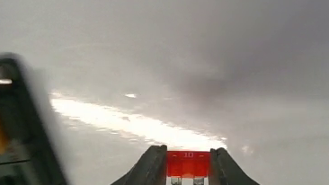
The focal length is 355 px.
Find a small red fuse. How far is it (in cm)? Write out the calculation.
Position in the image: (187, 162)
Edges: (187, 178), (188, 150)
Size in the image = √((188 - 187)² + (178 - 150)²) = 28 px
True size ≈ 1.1 cm
Depth = focal length · true size / size in the image = 355 · 1.1 / 28 = 13.9 cm
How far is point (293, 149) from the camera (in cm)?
18.4
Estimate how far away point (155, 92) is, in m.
0.17
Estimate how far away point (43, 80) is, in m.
0.18
